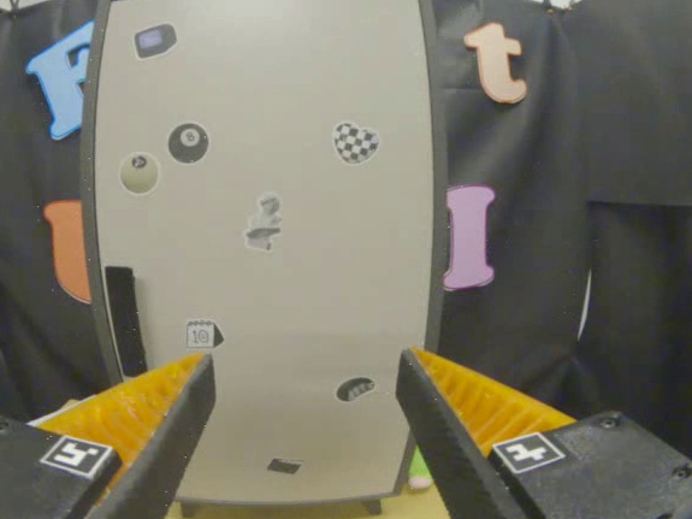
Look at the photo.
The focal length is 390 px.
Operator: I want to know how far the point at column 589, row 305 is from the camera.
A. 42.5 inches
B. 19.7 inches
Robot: A.
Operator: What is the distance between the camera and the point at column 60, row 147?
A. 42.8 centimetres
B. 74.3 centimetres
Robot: B.
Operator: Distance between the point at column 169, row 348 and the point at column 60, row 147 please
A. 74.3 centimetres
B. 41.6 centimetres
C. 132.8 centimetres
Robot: A.
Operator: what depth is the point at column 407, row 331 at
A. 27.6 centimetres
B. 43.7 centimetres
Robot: B.
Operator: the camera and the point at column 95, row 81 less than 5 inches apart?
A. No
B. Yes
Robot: A.
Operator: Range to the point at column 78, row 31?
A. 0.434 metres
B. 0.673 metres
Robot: B.
